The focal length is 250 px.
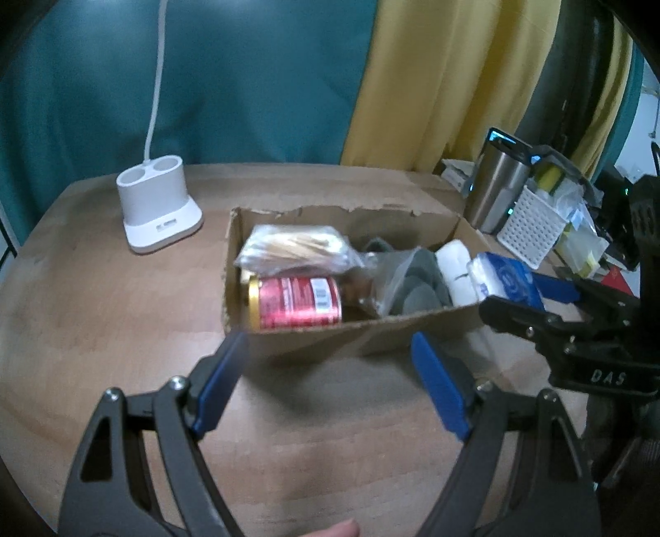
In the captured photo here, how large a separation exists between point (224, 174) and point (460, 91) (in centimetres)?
50.8

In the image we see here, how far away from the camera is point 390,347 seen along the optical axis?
20.0cm

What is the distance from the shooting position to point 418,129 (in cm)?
42.4

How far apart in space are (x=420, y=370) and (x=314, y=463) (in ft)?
0.358

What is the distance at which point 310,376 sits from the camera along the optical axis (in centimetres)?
18.3

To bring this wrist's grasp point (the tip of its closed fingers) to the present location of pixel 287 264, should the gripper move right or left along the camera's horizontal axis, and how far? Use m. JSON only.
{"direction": "left", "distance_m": 0.028}

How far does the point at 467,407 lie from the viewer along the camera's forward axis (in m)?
0.062

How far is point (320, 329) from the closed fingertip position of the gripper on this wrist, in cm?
0.8

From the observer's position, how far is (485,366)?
0.207 m

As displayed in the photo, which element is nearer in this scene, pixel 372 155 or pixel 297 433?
pixel 297 433

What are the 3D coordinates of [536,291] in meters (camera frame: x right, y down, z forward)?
(0.162, 0.020, 0.148)

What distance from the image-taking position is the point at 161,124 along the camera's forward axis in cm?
31.0

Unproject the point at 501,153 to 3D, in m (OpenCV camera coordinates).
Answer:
(0.262, -0.171, 0.291)

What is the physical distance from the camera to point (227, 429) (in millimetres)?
141

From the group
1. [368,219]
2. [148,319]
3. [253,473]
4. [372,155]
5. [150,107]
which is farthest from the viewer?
[372,155]

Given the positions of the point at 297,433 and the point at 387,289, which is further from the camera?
the point at 387,289

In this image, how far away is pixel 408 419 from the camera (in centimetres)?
16.7

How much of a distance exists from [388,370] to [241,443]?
0.131m

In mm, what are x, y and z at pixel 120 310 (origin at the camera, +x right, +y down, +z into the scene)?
(-200, 42, 180)

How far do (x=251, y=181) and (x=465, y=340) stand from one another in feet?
1.210

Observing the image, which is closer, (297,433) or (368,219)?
(297,433)

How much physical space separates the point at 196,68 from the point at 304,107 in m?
0.197

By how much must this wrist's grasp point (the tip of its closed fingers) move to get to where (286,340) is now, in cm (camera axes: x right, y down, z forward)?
(-2.5, 0.9, 1.2)

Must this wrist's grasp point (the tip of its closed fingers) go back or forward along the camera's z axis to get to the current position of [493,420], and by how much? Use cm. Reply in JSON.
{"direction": "back", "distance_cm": 7.7}

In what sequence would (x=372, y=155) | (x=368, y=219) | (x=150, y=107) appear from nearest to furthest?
(x=368, y=219) → (x=150, y=107) → (x=372, y=155)

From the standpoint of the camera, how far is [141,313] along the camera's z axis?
18.5 cm

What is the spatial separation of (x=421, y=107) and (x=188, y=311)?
19.08 inches
